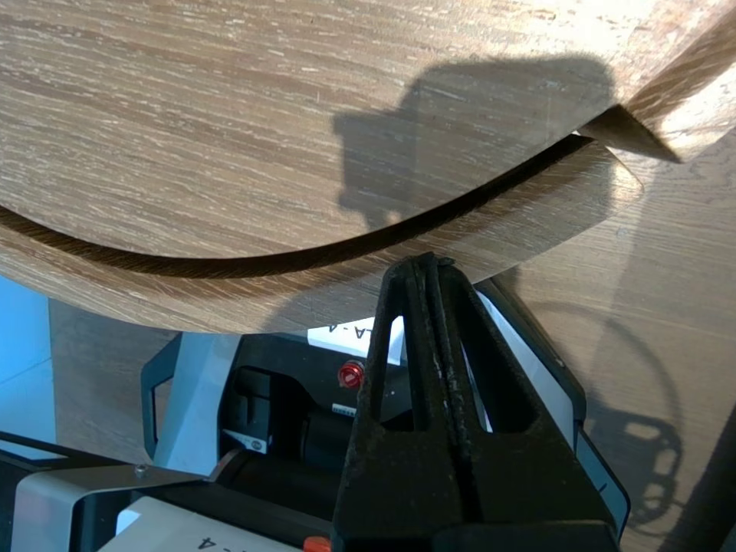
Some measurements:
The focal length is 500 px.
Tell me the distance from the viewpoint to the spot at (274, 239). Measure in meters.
0.144 meters.
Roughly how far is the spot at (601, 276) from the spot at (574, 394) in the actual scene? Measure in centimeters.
24.5 centimeters.
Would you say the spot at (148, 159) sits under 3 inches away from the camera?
No.
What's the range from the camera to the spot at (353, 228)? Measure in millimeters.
136 millimeters.
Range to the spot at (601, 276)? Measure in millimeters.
686 millimeters.
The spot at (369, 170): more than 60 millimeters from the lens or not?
Yes.
